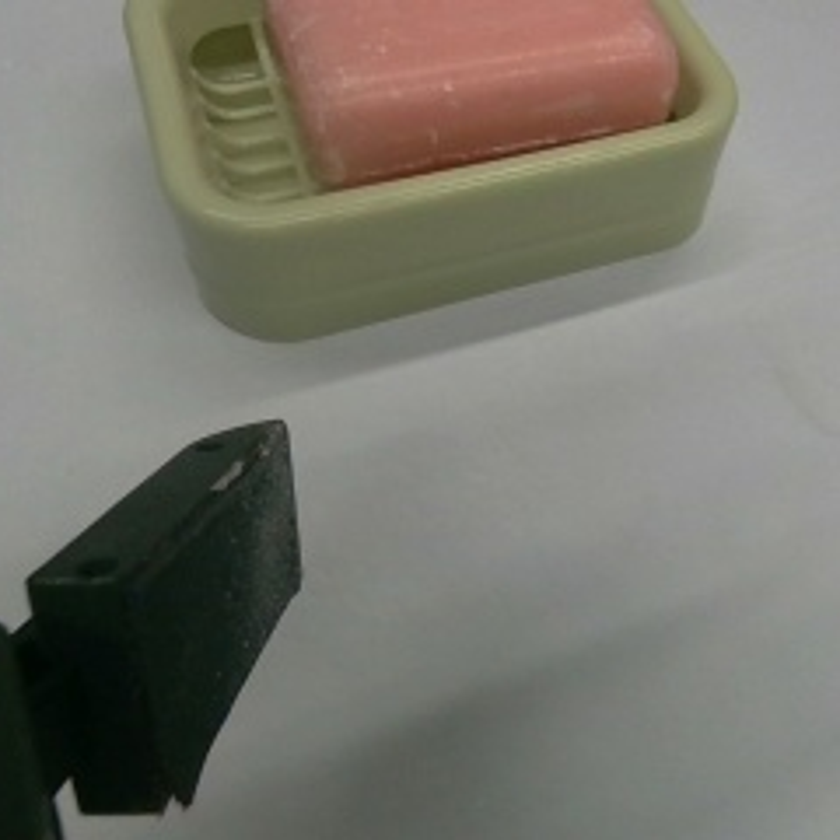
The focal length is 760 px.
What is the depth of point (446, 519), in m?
0.148
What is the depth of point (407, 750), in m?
0.128
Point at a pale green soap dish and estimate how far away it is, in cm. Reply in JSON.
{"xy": [316, 260], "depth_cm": 14.5}
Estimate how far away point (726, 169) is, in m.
0.200
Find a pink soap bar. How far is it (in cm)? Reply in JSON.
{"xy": [439, 82], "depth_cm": 14.2}
